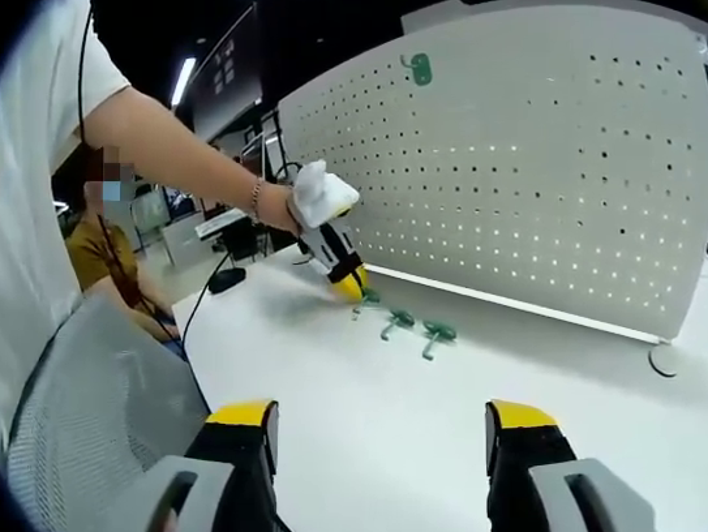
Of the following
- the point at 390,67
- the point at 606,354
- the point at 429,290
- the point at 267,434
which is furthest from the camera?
the point at 429,290

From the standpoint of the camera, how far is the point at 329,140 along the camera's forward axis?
455 millimetres

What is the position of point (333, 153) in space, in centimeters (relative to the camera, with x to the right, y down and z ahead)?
(-3.9, -20.0, 46.3)

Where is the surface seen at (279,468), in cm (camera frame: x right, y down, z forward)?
(-6.9, 17.3, 18.5)

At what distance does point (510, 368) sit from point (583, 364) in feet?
0.28

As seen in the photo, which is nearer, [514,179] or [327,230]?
[514,179]

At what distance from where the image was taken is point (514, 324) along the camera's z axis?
0.29 meters

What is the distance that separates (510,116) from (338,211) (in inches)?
9.23

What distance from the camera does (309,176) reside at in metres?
0.31

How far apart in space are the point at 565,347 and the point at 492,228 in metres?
0.17

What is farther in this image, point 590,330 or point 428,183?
point 428,183

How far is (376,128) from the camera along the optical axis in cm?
37.1

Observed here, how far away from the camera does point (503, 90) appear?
0.22 m

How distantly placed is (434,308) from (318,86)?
0.42m

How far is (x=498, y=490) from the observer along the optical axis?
0.191ft

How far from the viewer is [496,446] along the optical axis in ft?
0.23

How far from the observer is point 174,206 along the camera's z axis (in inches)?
165.67

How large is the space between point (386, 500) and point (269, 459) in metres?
0.14

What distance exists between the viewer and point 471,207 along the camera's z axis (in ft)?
1.04

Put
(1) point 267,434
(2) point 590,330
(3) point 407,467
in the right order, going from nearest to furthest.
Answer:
(1) point 267,434, (3) point 407,467, (2) point 590,330

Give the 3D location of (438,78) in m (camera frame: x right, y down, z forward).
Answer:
(0.097, -0.229, 0.268)

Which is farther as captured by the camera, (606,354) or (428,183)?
(428,183)

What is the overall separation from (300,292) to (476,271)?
30.1cm
